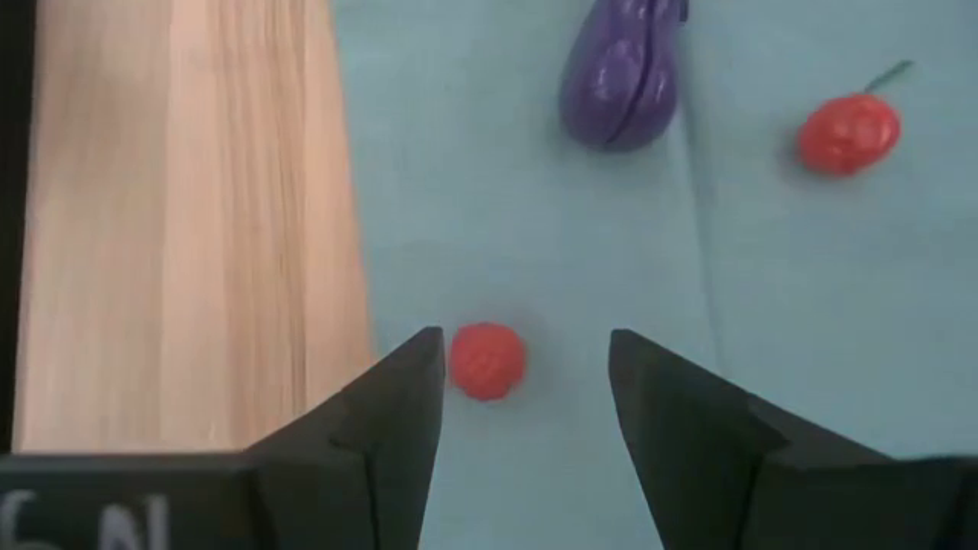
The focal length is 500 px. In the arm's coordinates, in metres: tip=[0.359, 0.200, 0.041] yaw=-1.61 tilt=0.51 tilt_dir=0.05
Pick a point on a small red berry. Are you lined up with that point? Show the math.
Small red berry: pixel (486, 361)
Going straight down, the gripper lands at: (530, 354)
Error right in the image: about -0.012 m
Error up in the image: about -0.002 m
Image right, in the arm's axes = (cos(yaw), sin(yaw)) = (cos(-1.61), sin(-1.61)) = (-0.039, -0.999)
Image up, in the arm's axes = (-sin(yaw), cos(yaw)) = (0.999, -0.039)
Move = error right * image right + error up * image up = -0.012 * (-0.039, -0.999) + (-0.002) * (0.999, -0.039) = (-0.002, 0.012) m
Target = tip + move = (0.359, 0.200) + (-0.002, 0.012) = (0.357, 0.212) m
Distance to move = sqrt((-0.002)^2 + 0.012^2) = 0.012 m
Lined up (within 0.02 m)? 0.012 < 0.02, so yes
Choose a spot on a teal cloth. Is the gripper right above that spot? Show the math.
Teal cloth: pixel (795, 306)
Going straight down, the gripper lands at: (530, 354)
Error right in the image: about 0.084 m
Error up in the image: about 0.014 m
Image right, in the arm's axes = (cos(yaw), sin(yaw)) = (cos(-1.61), sin(-1.61)) = (-0.039, -0.999)
Image up, in the arm's axes = (-sin(yaw), cos(yaw)) = (0.999, -0.039)
Move = error right * image right + error up * image up = 0.084 * (-0.039, -0.999) + 0.014 * (0.999, -0.039) = (0.011, -0.084) m
Target = tip + move = (0.359, 0.200) + (0.011, -0.084) = (0.370, 0.116) m
Distance to move = sqrt(0.011^2 + (-0.084)^2) = 0.085 m
Lined up (within 0.02 m)? 0.085 >= 0.02, so no
